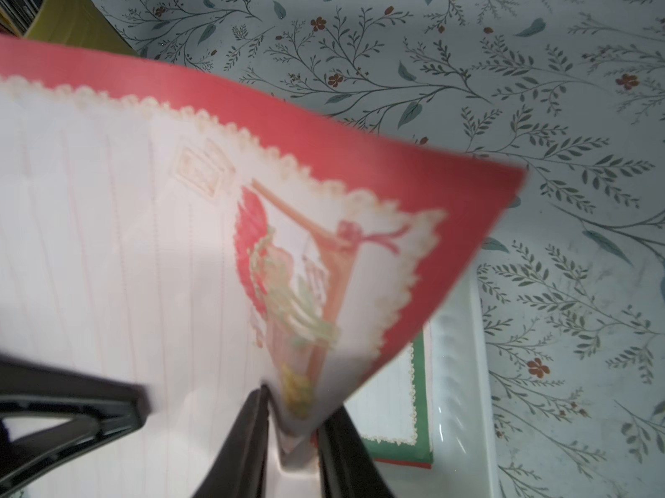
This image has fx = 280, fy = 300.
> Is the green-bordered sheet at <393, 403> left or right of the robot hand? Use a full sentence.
In the photo, the green-bordered sheet at <393, 403> is found to the right of the gripper.
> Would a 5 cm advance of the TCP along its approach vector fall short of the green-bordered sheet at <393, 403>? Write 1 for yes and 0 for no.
1
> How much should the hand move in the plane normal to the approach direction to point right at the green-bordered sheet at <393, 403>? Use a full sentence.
To center the green-bordered sheet at <393, 403> on the tool axis, the gripper moves 8.3 cm to the right and 13.5 cm down.
